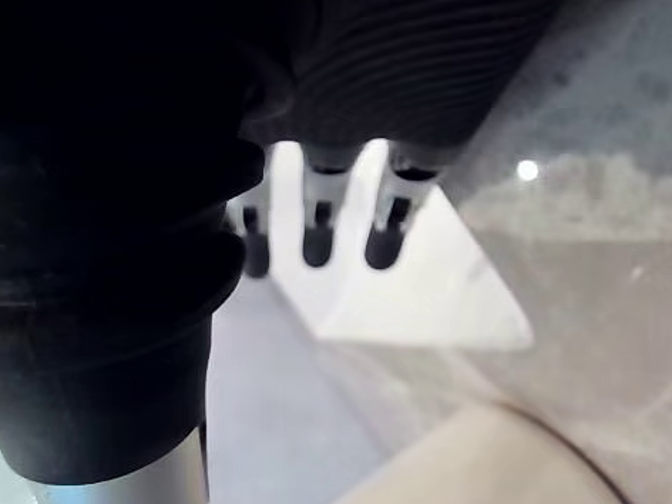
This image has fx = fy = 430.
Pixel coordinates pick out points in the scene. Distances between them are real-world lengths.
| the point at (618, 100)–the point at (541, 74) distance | 2.0 centimeters |
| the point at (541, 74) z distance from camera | 11.9 centimeters |
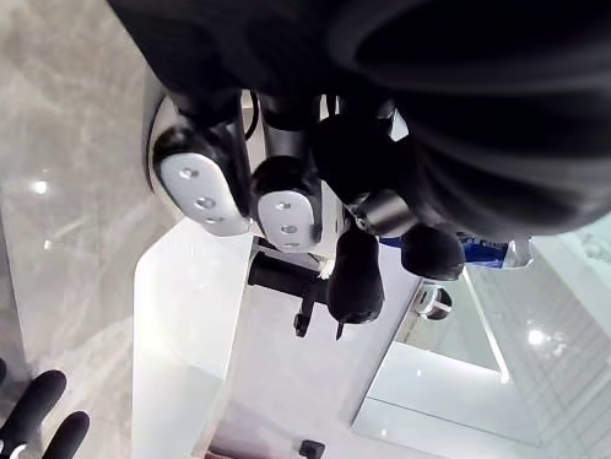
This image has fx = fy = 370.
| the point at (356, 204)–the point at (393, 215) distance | 0.9 centimeters |
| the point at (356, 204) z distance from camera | 8.8 centimeters |
